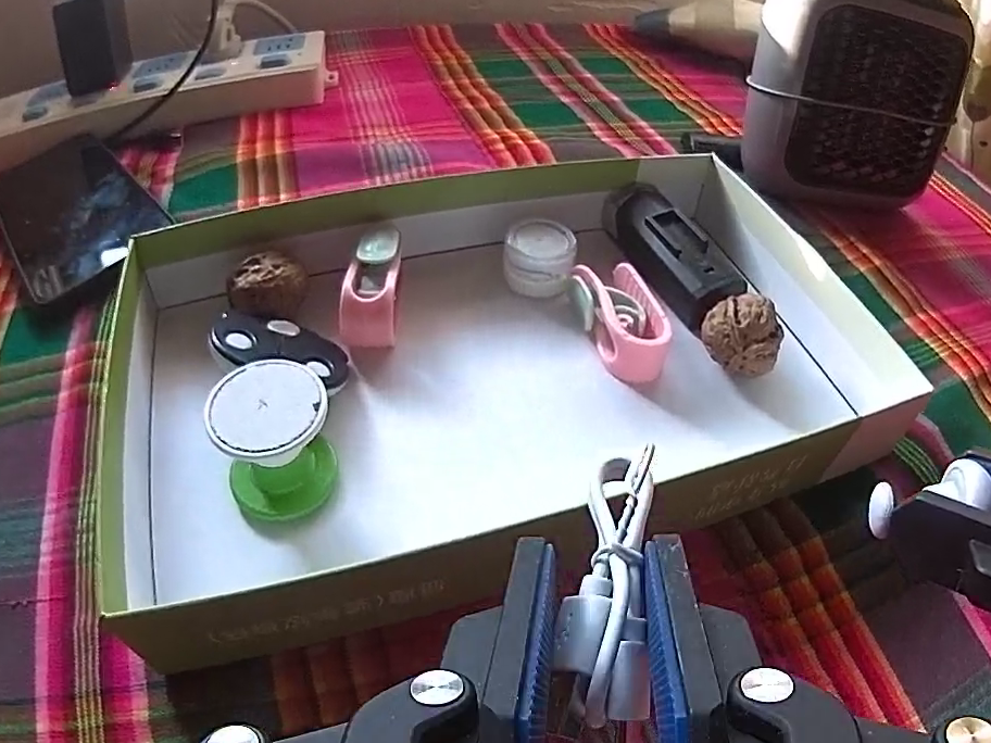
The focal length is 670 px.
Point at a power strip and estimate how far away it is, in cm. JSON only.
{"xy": [254, 90], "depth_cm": 32.3}
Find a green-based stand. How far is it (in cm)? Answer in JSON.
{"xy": [272, 426], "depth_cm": 15.3}
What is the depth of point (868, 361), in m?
0.222
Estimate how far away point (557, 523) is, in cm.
15.0
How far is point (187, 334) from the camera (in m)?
0.209
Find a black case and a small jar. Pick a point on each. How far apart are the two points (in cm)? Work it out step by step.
Black case: at (676, 252), depth: about 24.8 cm
Small jar: at (540, 257), depth: about 23.7 cm
Offset in the image plane: about 5.0 cm
Depth offset = 24.8 - 23.7 = 1.1 cm
Straight-line distance = sqrt(offset in the image plane^2 + depth offset^2) = sqrt(5.0^2 + 1.1^2) = 5.1 cm
